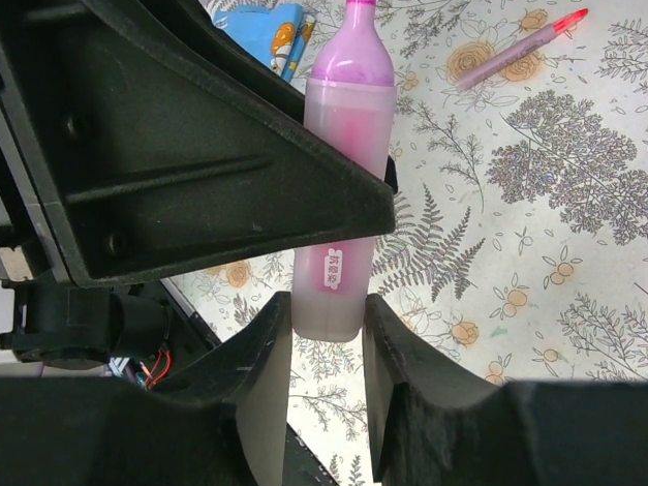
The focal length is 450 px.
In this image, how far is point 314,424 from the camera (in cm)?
36.6

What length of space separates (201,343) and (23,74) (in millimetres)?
375

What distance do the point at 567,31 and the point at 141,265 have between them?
14.16 inches

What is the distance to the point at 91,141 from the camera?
4.25 inches

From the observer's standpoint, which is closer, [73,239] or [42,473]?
[42,473]

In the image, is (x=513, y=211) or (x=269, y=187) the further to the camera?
(x=513, y=211)

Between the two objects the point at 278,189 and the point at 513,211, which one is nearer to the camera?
the point at 278,189

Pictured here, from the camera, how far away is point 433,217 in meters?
0.355

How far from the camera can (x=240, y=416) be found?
62mm

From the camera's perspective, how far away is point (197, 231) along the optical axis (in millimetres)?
118

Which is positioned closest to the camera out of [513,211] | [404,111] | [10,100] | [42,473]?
[42,473]

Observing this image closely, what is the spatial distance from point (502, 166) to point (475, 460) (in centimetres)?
32.7

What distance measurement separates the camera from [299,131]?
108 mm

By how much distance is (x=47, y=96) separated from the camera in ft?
0.321

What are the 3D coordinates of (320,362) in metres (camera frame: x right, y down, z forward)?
(-0.002, 0.101, 0.376)

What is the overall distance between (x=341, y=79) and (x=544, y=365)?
261mm

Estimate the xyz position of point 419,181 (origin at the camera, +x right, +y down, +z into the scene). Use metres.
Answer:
(0.079, -0.051, 0.369)

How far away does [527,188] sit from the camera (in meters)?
0.324

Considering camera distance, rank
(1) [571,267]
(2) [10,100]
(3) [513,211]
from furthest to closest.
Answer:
(3) [513,211] → (1) [571,267] → (2) [10,100]

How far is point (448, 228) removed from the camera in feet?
1.139

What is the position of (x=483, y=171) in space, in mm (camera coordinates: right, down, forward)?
(123, -55, 344)

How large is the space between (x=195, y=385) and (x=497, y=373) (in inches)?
10.97

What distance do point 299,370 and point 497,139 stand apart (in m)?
0.249
